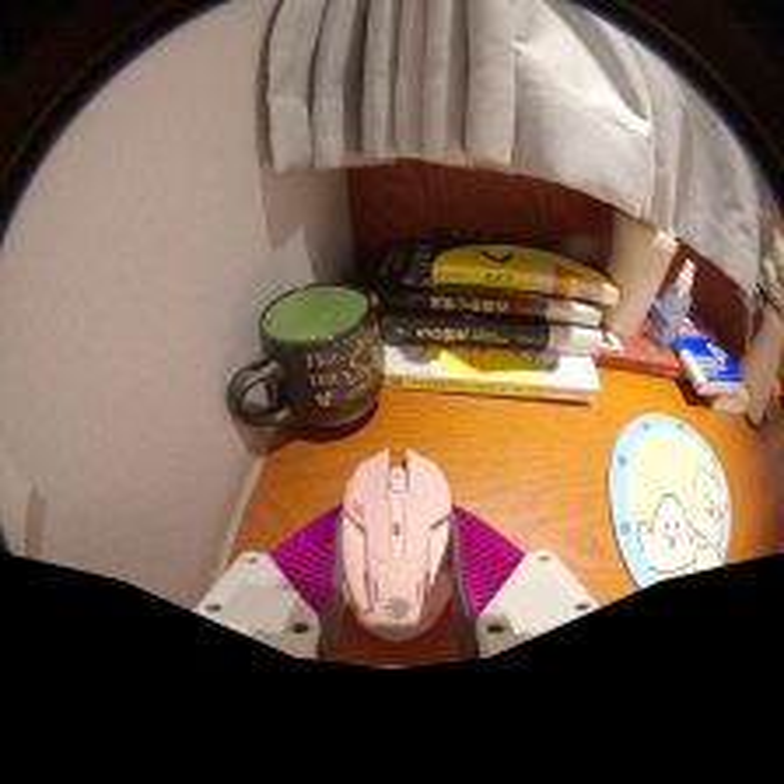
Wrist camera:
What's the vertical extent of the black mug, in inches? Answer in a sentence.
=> I'd say 3.9 inches.
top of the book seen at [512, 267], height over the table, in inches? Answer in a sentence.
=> Its top is 3.7 inches up.
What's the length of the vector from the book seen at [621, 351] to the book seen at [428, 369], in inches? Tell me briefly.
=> About 9.4 inches, straight-line.
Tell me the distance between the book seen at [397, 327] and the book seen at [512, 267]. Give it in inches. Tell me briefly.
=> Close to 5.1 inches.
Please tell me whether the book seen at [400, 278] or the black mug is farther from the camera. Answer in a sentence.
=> The book is further.
